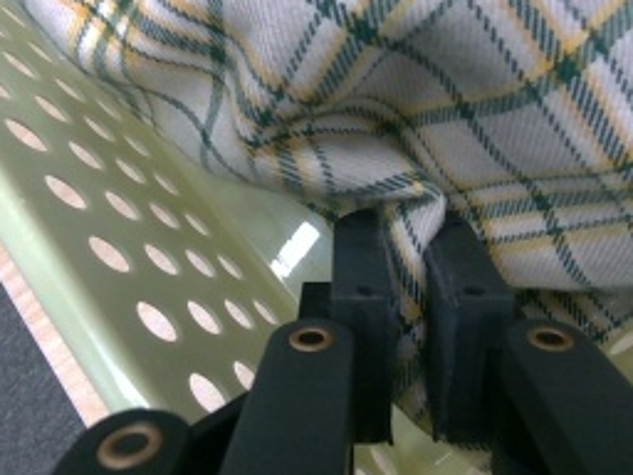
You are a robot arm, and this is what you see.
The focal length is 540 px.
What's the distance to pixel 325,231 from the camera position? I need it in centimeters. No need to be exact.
16 centimeters or so.

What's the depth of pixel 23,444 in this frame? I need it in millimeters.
Looks like 920 millimeters.

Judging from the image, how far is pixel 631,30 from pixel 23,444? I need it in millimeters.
Best guess: 1065 millimeters.

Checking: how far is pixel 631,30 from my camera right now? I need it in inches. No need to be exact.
I'd say 2 inches.

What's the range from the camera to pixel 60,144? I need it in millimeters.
115 millimeters or so.

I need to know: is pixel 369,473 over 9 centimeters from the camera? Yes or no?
yes

